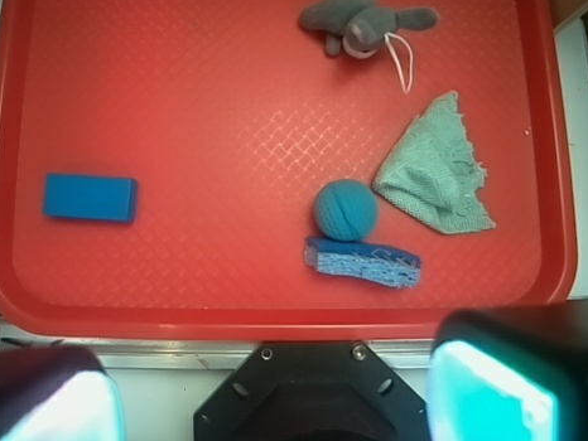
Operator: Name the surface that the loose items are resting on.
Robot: a red plastic tray
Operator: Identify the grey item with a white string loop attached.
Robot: a small plush toy
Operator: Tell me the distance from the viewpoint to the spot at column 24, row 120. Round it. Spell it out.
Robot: twenty-eight centimetres
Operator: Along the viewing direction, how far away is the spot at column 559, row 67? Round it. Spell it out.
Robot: thirty centimetres
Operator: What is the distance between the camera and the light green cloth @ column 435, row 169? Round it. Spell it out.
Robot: twenty-eight centimetres
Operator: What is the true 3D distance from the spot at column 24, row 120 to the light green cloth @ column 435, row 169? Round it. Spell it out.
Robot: twenty-nine centimetres
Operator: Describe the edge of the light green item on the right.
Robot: frayed and ragged
